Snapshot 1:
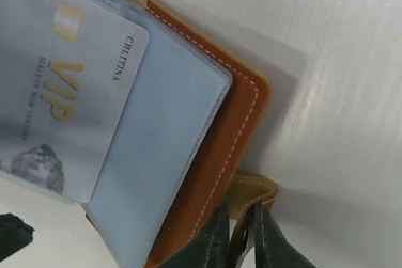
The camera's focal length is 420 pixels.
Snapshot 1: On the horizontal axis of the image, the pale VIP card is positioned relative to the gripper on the left.
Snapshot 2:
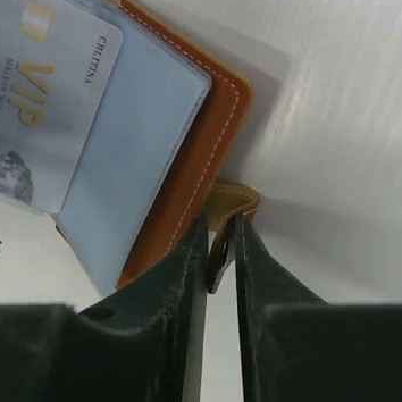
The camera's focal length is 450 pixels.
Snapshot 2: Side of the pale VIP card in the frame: left.
